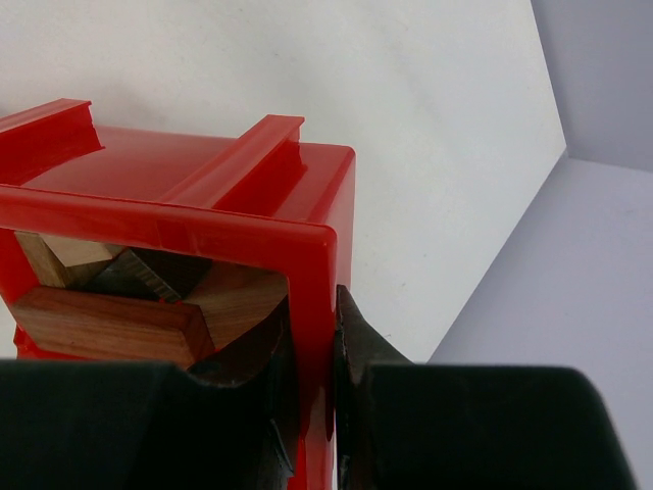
the point at column 241, row 323 / the table located at column 306, row 61 distance: 19.9 centimeters
camera distance difference the wood blocks located at column 102, row 325 vs the red plastic bin located at column 204, row 184: 5.1 centimeters
distant one of the point at column 332, row 363, the table located at column 306, row 61: the table located at column 306, row 61
